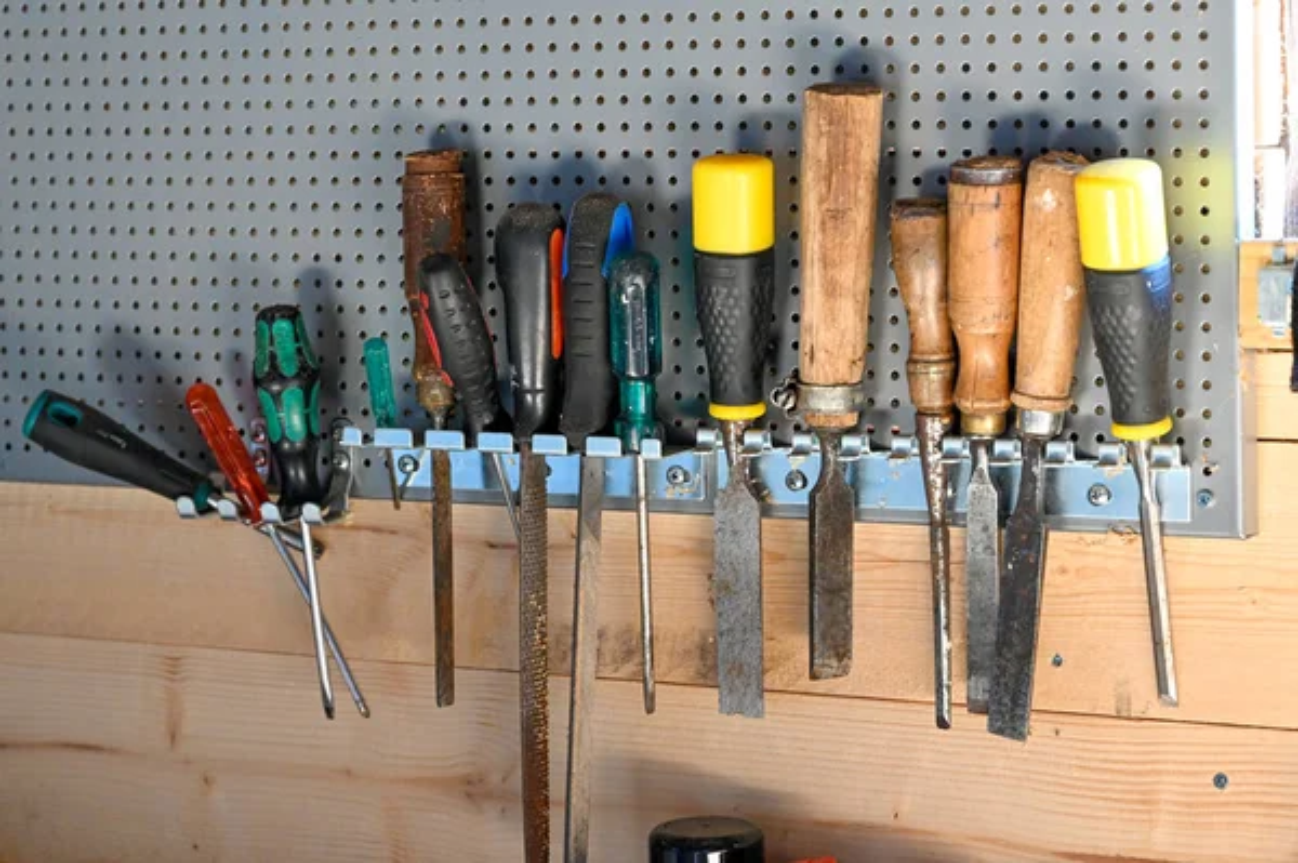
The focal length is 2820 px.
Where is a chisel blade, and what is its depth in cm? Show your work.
Position in the image: (937, 563)
Opposite edges: (929, 414), (946, 727)
Size in the image = sqrt((946 - 929)**2 + (727 - 414)**2) = 313 px
Actual size ~ 14.9 cm
Depth = focal length * actual size / size in the image = 2820 * 14.9 / 313 = 134.2 cm
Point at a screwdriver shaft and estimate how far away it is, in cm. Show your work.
Position in the image: (645, 585)
Opposite edges: (637, 453), (650, 712)
Size in the image = sqrt((650 - 637)**2 + (712 - 453)**2) = 259 px
Actual size ~ 12.7 cm
Depth = focal length * actual size / size in the image = 2820 * 12.7 / 259 = 138.3 cm
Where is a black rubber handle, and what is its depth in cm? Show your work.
Position in the image: (589, 314)
Opposite edges: (578, 446), (598, 193)
Size in the image = sqrt((598 - 578)**2 + (446 - 193)**2) = 254 px
Actual size ~ 12.1 cm
Depth = focal length * actual size / size in the image = 2820 * 12.1 / 254 = 134.3 cm
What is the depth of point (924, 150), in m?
1.342
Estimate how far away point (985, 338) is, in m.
1.290
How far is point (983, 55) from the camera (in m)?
1.329
